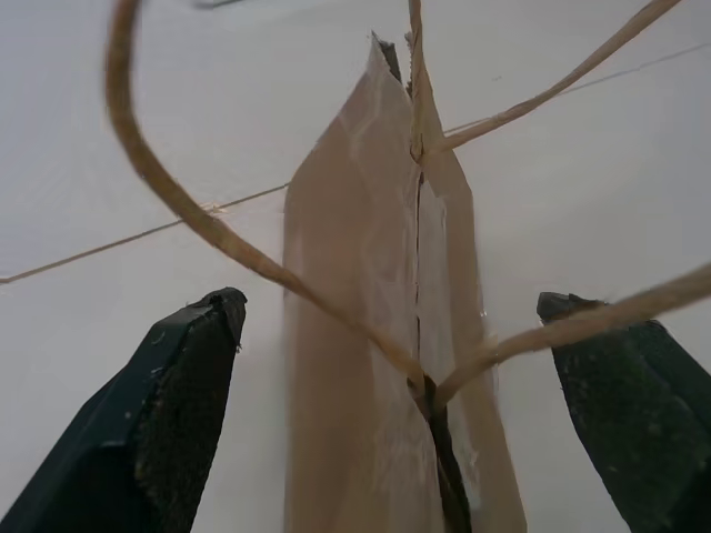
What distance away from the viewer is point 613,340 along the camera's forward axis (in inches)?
2.92

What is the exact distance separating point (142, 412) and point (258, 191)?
0.736ft

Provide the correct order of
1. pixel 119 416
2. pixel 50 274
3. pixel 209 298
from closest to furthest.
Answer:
pixel 119 416
pixel 209 298
pixel 50 274

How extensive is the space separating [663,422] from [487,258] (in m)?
0.190

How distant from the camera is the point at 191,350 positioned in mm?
74

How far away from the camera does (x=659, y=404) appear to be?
2.53 inches

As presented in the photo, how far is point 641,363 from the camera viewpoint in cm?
6.8

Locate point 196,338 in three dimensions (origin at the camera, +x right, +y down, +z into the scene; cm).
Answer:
(-2.8, 1.2, 7.6)

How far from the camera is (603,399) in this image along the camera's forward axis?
0.076 m

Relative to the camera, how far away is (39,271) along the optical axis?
0.827 feet

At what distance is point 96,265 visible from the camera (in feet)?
0.825

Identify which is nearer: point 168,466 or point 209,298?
point 168,466

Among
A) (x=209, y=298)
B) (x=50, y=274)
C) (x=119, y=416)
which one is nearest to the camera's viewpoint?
(x=119, y=416)

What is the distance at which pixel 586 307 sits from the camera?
89mm

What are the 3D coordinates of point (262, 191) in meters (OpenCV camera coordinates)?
(-0.057, -0.048, 0.272)

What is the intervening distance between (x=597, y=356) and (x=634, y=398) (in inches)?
0.42

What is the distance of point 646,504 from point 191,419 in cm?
7.3

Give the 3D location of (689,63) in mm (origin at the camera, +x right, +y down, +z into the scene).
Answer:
(253, -156, 327)

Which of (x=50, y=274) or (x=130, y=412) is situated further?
(x=50, y=274)

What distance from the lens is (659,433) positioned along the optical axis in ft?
0.211

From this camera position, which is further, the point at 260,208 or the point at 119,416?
the point at 260,208
